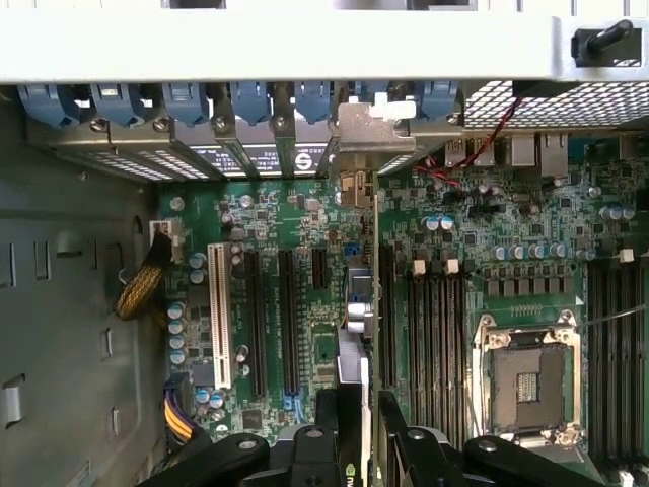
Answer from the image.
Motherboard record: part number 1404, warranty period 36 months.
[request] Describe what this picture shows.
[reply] A black robotic gripper reaches into an open computer case, holding an upright expansion card over a green motherboard with memory slots and a CPU socket.
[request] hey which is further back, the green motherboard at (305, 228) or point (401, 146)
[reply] the green motherboard at (305, 228)
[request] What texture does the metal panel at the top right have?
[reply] Perforated mesh with small holes
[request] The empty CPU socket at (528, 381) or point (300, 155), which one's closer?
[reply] point (300, 155)
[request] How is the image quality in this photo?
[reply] The image is fairly well lit but a little soft, with a washed-out bright metal bar at the top.
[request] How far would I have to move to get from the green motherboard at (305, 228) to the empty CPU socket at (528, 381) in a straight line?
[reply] 18.0 cm
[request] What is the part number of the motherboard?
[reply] The motherboard's part number is 1404.
